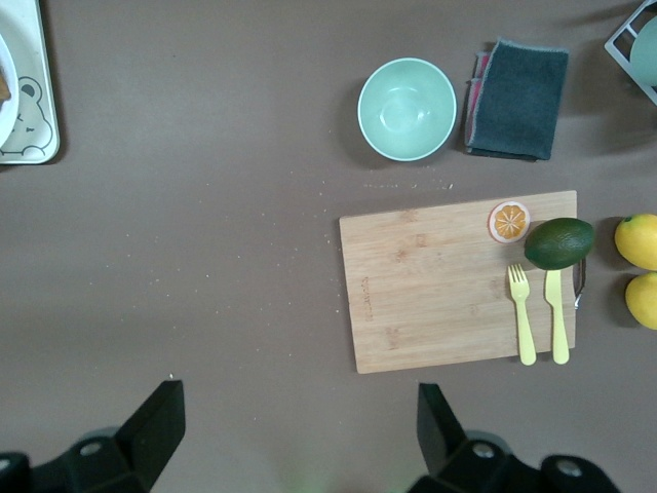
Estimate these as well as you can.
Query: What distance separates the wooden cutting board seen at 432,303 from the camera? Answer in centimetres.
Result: 57 cm.
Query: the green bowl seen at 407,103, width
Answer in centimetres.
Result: 12 cm.
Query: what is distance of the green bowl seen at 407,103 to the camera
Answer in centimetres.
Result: 51 cm.
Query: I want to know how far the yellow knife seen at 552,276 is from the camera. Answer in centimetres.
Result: 56 cm.
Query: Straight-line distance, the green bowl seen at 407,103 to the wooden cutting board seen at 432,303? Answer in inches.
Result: 11 in.
